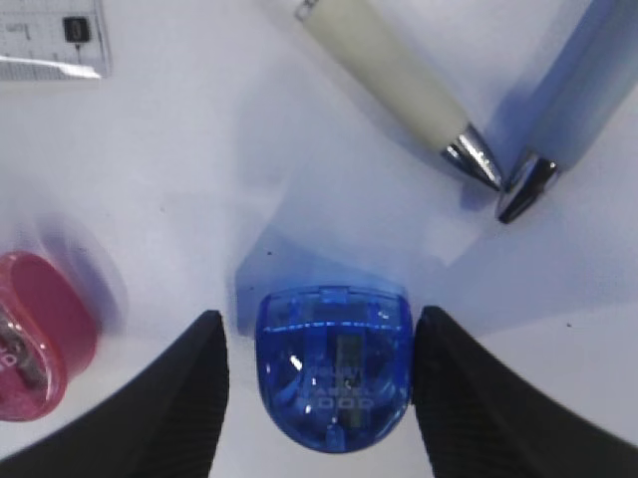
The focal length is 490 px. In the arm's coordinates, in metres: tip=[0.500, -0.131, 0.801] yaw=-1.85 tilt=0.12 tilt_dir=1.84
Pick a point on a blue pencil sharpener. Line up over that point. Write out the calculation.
Blue pencil sharpener: at (333, 346)
Spot straight below the gripper: (316, 322)
Error right in the picture ≈ 0.004 m
Error up in the picture ≈ 0.004 m
Picture right, in the arm's axes = (cos(yaw), sin(yaw)) = (cos(-1.85), sin(-1.85)) = (-0.276, -0.961)
Picture up, in the arm's axes = (-sin(yaw), cos(yaw)) = (0.961, -0.276)
Move = error right · picture right + error up · picture up = 0.004 · (-0.276, -0.961) + 0.004 · (0.961, -0.276) = (0.003, -0.005) m
Target = tip + move = (0.500, -0.131) + (0.003, -0.005) = (0.503, -0.136) m
Length of the move = √(0.003² + (-0.005)²) = 0.006 m
Lined up already (within 0.02 m)? 0.006 < 0.02, so yes
